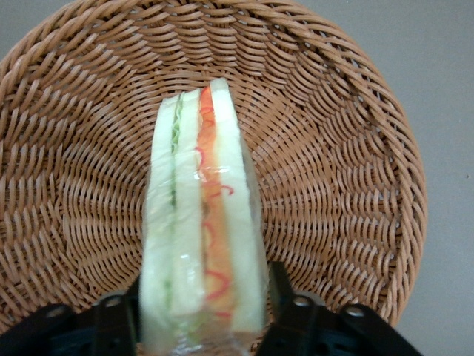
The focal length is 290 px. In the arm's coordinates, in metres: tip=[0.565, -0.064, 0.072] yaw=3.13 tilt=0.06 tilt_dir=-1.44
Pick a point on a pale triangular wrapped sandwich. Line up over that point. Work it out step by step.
Pale triangular wrapped sandwich: at (204, 222)
Going straight down, the gripper lands at: (217, 273)
Gap right in the picture ~ -0.002 m
Gap up in the picture ~ 0.038 m
Picture right, in the arm's axes = (cos(yaw), sin(yaw)) = (cos(3.13), sin(3.13)) = (-1.000, 0.012)
Picture up, in the arm's axes = (-sin(yaw), cos(yaw)) = (-0.012, -1.000)
Move = gap right * picture right + gap up * picture up = -0.002 * (-1.000, 0.012) + 0.038 * (-0.012, -1.000) = (0.002, -0.038) m
New position = tip + move = (0.565, -0.064) + (0.002, -0.038) = (0.567, -0.102) m
Length of the move = sqrt(0.002**2 + (-0.038)**2) = 0.038 m
Lined up to begin with (within 0.02 m)? 0.038 >= 0.02, so no
